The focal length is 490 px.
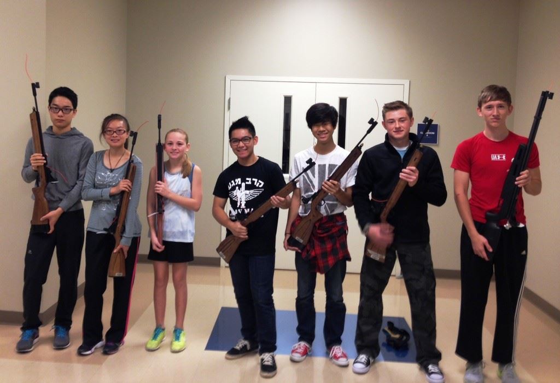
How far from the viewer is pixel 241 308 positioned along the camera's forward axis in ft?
8.91

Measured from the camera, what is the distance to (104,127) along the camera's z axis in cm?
267

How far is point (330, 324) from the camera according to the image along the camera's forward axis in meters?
2.74

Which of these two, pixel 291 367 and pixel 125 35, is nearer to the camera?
pixel 291 367

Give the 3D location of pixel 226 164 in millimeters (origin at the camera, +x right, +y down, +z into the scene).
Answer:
(-523, -257, 4777)

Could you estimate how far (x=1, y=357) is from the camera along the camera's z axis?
104 inches

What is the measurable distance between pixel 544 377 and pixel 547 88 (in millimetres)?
2342

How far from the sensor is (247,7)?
184 inches

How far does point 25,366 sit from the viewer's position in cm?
255

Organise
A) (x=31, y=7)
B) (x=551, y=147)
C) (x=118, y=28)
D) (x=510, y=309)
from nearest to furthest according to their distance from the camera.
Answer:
(x=510, y=309) < (x=31, y=7) < (x=551, y=147) < (x=118, y=28)

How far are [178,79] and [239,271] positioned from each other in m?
2.70

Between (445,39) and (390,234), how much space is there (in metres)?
2.91

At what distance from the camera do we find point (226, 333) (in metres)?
3.11

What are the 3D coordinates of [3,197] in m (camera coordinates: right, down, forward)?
(-1.72, 0.04, 3.06)

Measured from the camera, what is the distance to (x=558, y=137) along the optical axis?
3.73 m

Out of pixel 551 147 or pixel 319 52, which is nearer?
pixel 551 147

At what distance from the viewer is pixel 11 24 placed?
299cm

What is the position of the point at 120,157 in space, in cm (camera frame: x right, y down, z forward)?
(-89, -19, 274)

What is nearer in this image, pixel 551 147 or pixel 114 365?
pixel 114 365

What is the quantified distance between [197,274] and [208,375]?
2.07 metres

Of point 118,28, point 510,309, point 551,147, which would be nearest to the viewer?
point 510,309

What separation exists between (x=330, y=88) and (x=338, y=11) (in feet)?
2.38

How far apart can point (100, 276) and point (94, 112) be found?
1.82 meters
